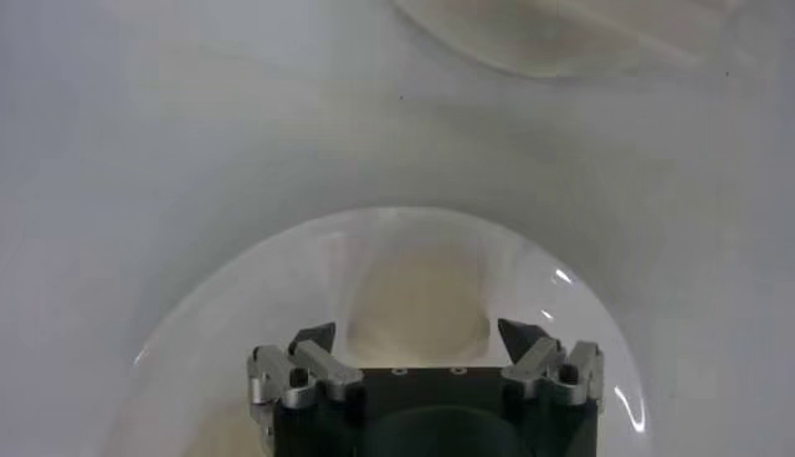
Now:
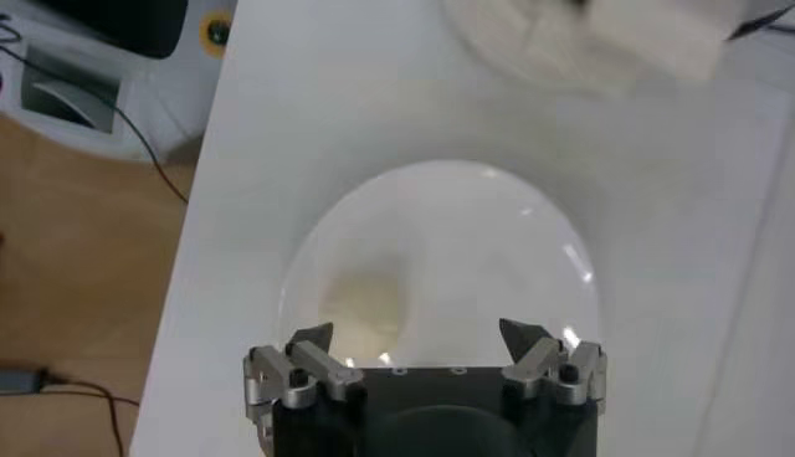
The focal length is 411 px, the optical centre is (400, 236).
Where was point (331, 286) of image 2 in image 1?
[194, 433]
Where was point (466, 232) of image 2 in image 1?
[419, 320]
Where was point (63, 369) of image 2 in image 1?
out of view
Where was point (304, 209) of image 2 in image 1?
[146, 305]
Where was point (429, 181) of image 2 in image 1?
[346, 246]
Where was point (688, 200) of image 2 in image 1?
[758, 234]
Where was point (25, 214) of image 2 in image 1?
out of view
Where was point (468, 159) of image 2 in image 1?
[415, 200]
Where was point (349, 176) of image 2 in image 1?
[219, 245]
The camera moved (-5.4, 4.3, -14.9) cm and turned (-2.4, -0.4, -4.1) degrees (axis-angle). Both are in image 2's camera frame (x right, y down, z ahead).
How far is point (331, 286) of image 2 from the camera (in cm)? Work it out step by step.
Same point in image 1: (194, 433)
Lens distortion: small
With the camera's turn undone = (194, 433) rotated by (2.4, 0.4, 4.1) degrees = (189, 397)
Disparity in x = 189 - 331 = -142 px
Pixels from centre = 189 - 400 = -211 px
Depth = (focal length * move right - pixels from centre * move ahead) / disparity = (411 * (-5.4) - (-211) * (-14.9)) / (-142) = (-2219.4 - 3143.9) / (-142) = -5363.3 / (-142) = 37.8 cm
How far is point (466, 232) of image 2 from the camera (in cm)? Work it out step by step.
Same point in image 1: (419, 320)
Lens distortion: small
With the camera's turn undone = (419, 320) rotated by (2.4, 0.4, 4.1) degrees = (416, 303)
Disparity in y = 303 - 232 = 71 px
Pixels from centre = 303 - 236 = 67 px
Depth = (focal length * move down - pixels from centre * move ahead) / disparity = (411 * 4.3 - 67 * (-14.9)) / 71 = (1767.3 - (-998.3)) / 71 = 2765.6 / 71 = 39.0 cm
